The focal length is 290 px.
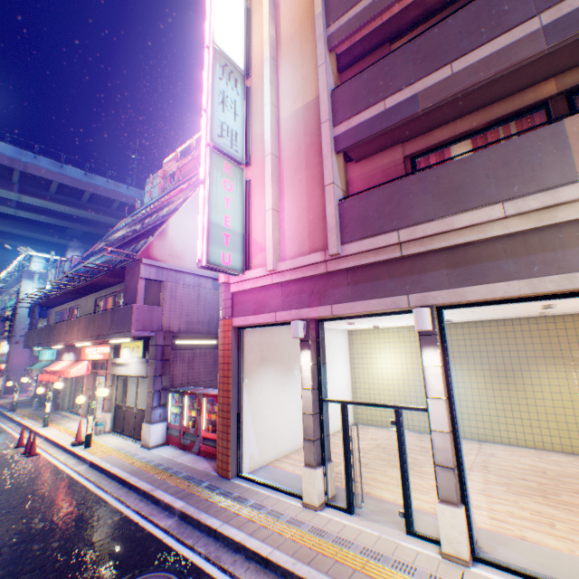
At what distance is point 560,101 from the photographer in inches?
227

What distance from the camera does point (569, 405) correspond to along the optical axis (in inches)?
371

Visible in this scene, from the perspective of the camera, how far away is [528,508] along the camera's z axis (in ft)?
20.4

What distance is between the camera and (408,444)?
10.5 m

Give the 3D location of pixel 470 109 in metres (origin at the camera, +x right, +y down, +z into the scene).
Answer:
(4.07, -4.05, 6.50)

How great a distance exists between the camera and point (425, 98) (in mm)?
5961

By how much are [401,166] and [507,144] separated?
8.94 feet

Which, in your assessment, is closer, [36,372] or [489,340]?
[489,340]

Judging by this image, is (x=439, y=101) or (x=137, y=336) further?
(x=137, y=336)

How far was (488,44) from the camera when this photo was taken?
5367 millimetres

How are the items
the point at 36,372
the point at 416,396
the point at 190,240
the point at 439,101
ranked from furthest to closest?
the point at 36,372
the point at 190,240
the point at 416,396
the point at 439,101

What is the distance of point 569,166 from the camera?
174 inches

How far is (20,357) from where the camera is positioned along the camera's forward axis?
29.9 meters

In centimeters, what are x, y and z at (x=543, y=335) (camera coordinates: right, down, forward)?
(881, 159, 1005)

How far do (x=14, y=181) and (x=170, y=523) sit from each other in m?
45.6

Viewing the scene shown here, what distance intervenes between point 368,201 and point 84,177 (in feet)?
145

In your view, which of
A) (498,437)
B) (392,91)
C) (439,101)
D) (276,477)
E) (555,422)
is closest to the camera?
(439,101)

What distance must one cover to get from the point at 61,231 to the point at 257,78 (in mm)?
59031

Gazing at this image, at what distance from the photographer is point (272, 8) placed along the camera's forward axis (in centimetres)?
976

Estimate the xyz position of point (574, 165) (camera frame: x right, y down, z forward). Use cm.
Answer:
(430, -188, 438)

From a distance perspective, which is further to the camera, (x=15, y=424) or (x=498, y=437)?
(x=15, y=424)

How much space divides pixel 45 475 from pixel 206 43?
14367 millimetres

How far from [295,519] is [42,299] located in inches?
930
